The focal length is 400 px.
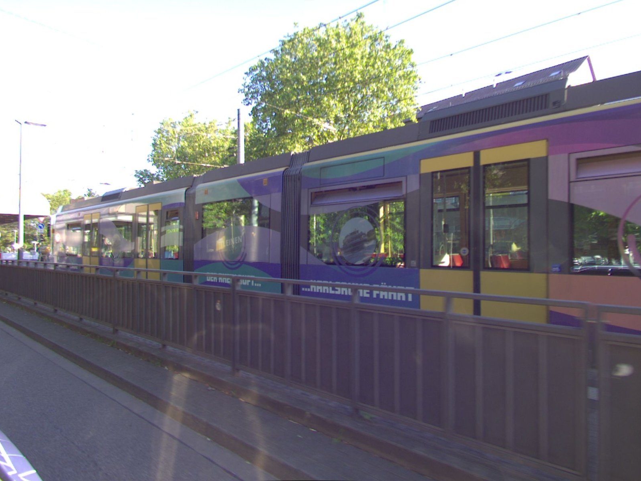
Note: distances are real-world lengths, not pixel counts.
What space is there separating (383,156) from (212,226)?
446 centimetres

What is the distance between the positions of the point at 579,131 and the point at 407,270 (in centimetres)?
250

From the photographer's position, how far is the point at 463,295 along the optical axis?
197 inches

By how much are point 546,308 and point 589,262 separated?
0.62 m

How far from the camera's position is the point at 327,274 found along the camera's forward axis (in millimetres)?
6451

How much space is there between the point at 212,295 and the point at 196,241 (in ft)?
4.26

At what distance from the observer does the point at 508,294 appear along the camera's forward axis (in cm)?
467

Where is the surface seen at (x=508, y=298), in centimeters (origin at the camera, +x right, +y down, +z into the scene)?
(215, 65, 464)

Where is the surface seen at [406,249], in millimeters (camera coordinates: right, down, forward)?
(1185, 120, 5521)

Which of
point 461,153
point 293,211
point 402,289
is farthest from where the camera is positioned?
point 293,211

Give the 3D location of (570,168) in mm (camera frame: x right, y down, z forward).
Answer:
(2688, -755, 4358)

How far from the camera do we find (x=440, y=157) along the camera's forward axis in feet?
17.2

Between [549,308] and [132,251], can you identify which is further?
[132,251]

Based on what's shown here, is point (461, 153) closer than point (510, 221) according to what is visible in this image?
No

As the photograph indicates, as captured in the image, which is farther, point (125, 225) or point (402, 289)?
point (125, 225)

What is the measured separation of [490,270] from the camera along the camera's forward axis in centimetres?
479

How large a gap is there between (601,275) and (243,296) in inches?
230

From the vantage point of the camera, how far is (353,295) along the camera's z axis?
6.10 meters

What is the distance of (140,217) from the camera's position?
426 inches

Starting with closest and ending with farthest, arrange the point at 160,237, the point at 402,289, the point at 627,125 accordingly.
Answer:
the point at 627,125
the point at 402,289
the point at 160,237

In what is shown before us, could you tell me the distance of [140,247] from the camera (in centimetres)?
1079

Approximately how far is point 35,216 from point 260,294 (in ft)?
37.5

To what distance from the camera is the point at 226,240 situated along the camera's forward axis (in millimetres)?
8312
